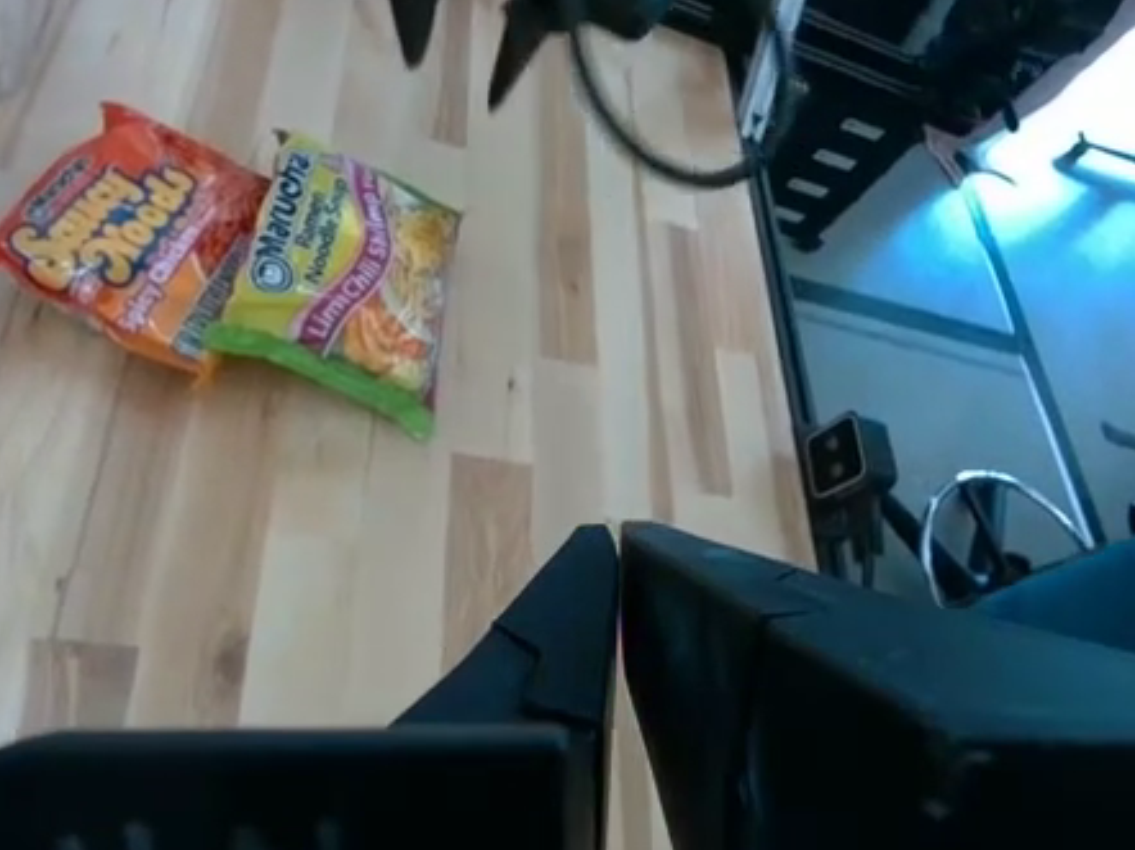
How far should the jaws open to grab the green packet near (332, 312)?
10.1 cm
Estimate the red-orange packet near (121, 240)'s real width, not how big it looks in the image.
9.7 cm
Straight-line distance, the red-orange packet near (121, 240) to the green packet near (332, 312)?
10.0 cm
